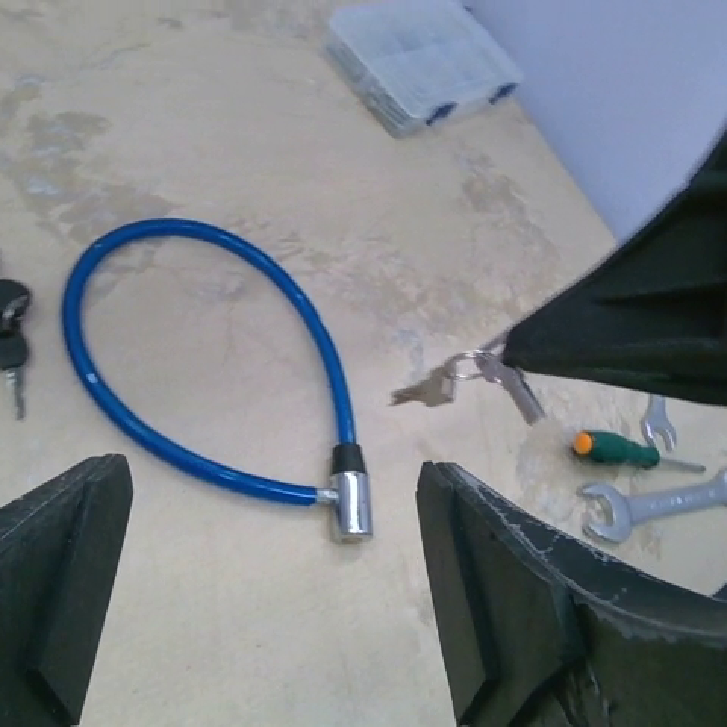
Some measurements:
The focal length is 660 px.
in the photo, which way should the gripper shift sideways to get in line with the green screwdriver at pixel column 602, row 447?
(A) left
(B) right
-> B
With the black-headed key at pixel column 5, row 341 as the goal, is the required motion of the green screwdriver at pixel column 602, row 447 to the left or to the right in the image?
(A) right
(B) left
-> B
Would the gripper's fingertips be past the black-headed key at pixel column 5, row 341 after a 10 centimeters push forward?
(A) No
(B) Yes
-> A
